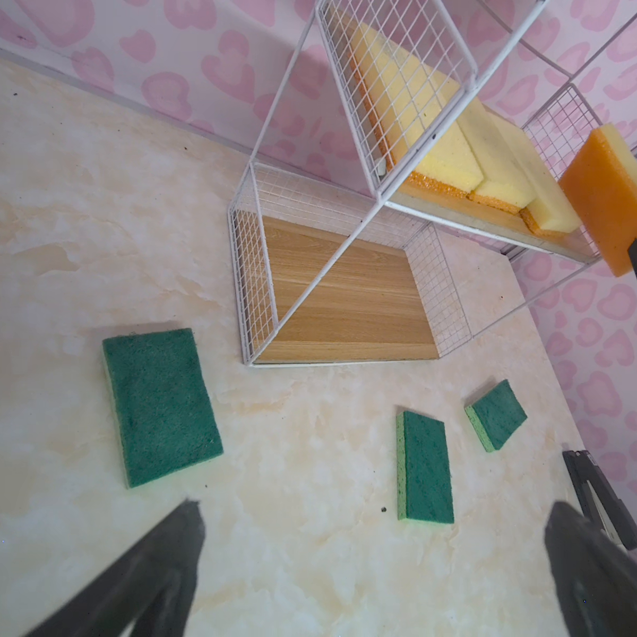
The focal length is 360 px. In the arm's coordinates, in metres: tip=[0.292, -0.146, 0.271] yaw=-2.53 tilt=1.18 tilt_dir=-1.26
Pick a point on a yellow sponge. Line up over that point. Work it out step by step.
Yellow sponge: at (549, 215)
Spot straight below the gripper: (165, 570)
Error right in the image ≈ 0.175 m
Error up in the image ≈ 0.219 m
Image right, in the arm's axes = (cos(yaw), sin(yaw)) = (cos(-2.53), sin(-2.53)) = (-0.819, -0.574)
Image up, in the arm's axes = (-sin(yaw), cos(yaw)) = (0.574, -0.819)
Move = error right × image right + error up × image up = 0.175 × (-0.819, -0.574) + 0.219 × (0.574, -0.819) = (-0.018, -0.280) m
Goal = tip + move = (0.292, -0.146) + (-0.018, -0.280) = (0.274, -0.426) m
Length of the move = √((-0.018)² + (-0.280)²) = 0.281 m
Lined up before the move (within 0.02 m)? 0.281 ≥ 0.02, so no
